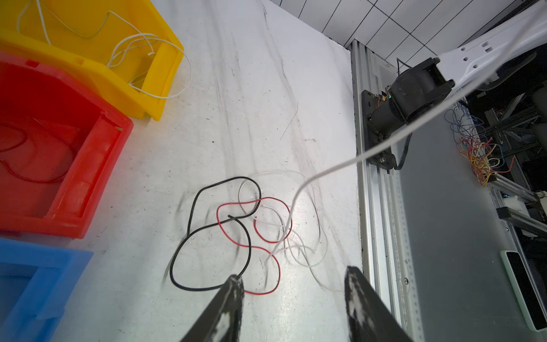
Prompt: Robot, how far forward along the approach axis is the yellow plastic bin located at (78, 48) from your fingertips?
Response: 21.1 centimeters.

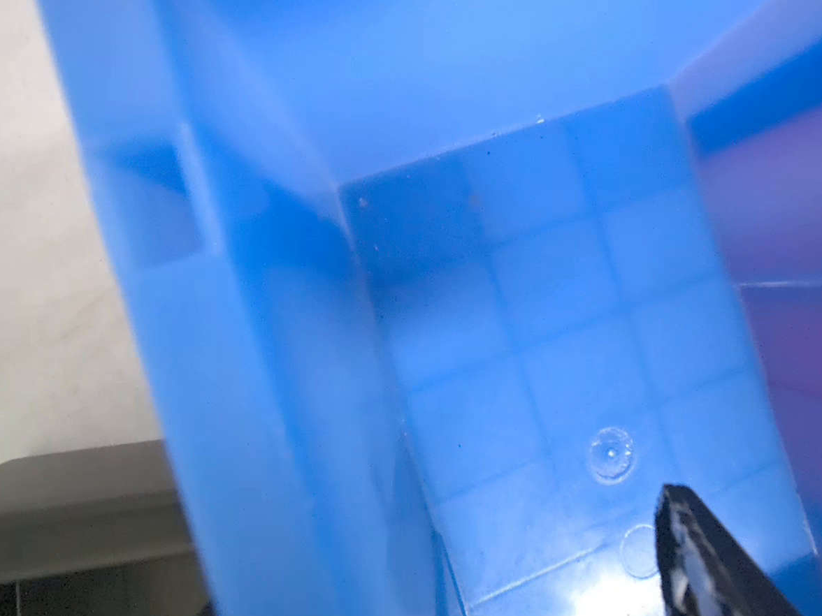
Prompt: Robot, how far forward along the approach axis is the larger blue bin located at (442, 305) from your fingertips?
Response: 6.8 centimeters.

